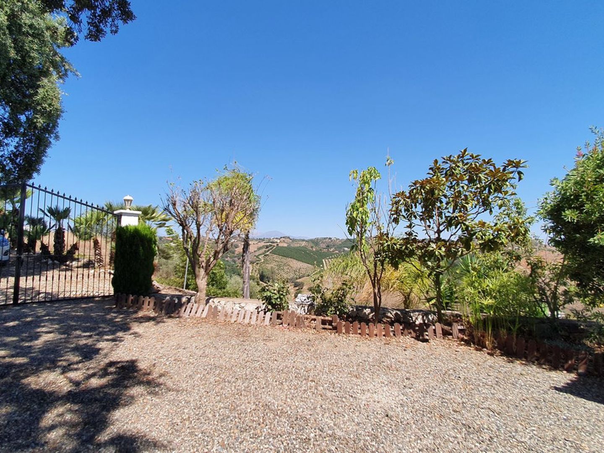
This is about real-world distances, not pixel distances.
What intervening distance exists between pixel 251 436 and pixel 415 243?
4.06 metres

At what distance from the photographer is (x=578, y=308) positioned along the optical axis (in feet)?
19.2

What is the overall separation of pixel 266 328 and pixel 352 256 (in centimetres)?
277

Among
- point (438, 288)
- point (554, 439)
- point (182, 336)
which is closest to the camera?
point (554, 439)

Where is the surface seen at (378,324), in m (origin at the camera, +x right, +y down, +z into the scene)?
(1.26, 1.67, 5.35)

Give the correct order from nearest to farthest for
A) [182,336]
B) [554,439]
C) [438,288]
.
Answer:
1. [554,439]
2. [182,336]
3. [438,288]

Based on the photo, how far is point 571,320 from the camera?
17.3ft

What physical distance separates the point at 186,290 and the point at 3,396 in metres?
6.98

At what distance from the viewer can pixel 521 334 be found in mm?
5179

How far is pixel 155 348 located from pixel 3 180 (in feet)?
27.2

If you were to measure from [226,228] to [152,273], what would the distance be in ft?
7.44

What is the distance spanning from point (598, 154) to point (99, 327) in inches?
291

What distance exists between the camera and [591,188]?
399 centimetres

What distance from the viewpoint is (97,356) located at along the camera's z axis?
11.5 ft

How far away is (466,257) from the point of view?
20.1ft

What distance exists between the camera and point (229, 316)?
5.65 metres

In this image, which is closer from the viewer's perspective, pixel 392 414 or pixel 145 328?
pixel 392 414

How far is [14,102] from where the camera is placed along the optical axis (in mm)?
7571

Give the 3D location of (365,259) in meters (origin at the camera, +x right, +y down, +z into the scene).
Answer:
(1.18, 0.63, 6.00)

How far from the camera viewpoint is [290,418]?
103 inches

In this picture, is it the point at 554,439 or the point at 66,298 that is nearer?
the point at 554,439

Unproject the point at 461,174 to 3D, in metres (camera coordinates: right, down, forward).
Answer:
(2.52, -0.84, 5.19)
